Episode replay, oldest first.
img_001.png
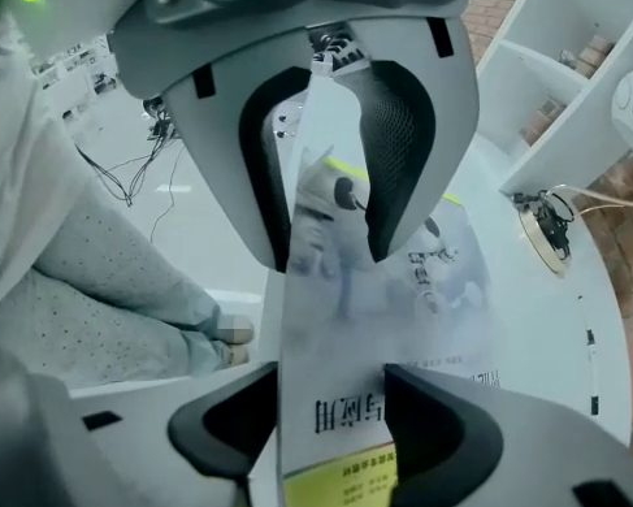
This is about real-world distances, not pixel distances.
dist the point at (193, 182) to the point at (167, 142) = 778 millimetres.
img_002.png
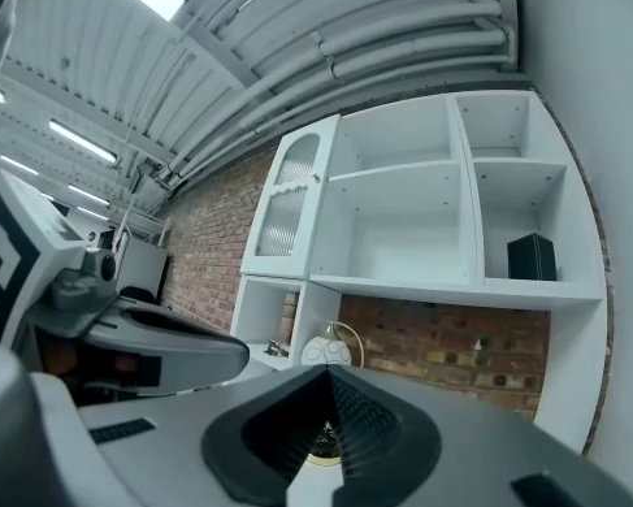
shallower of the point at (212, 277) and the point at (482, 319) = The point at (482, 319).
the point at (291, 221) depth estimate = 627 millimetres.
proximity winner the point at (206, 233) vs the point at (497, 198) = The point at (497, 198).
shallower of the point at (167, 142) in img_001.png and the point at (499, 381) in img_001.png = The point at (499, 381) in img_001.png.
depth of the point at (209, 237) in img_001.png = 1109 millimetres.
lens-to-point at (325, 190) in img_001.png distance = 144 millimetres.
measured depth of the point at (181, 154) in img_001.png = 1453 millimetres.
